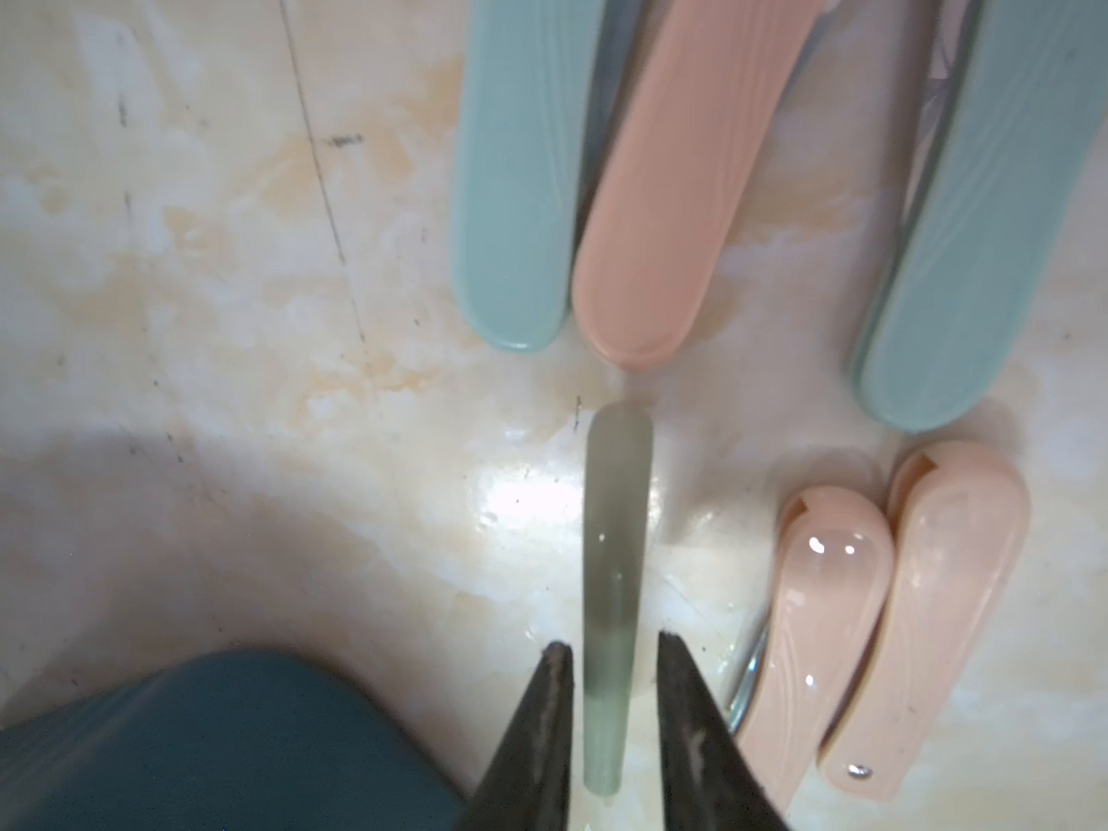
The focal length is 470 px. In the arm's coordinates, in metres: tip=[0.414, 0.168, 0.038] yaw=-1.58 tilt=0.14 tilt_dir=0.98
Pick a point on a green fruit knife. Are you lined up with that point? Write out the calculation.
Green fruit knife: pixel (615, 538)
Where the gripper would land: (626, 620)
Offset right in the picture ≈ -0.002 m
Offset up in the picture ≈ 0.019 m
Picture right, in the arm's axes = (cos(yaw), sin(yaw)) = (cos(-1.58), sin(-1.58)) = (-0.009, -1.000)
Picture up, in the arm's axes = (-sin(yaw), cos(yaw)) = (1.000, -0.009)
Move = offset right · picture right + offset up · picture up = -0.002 · (-0.009, -1.000) + 0.019 · (1.000, -0.009) = (0.019, 0.002) m
New position = tip + move = (0.414, 0.168) + (0.019, 0.002) = (0.433, 0.170) m
Distance to move = √(0.019² + 0.002²) = 0.019 m
Lined up (within 0.02 m)? 0.019 < 0.02, so yes
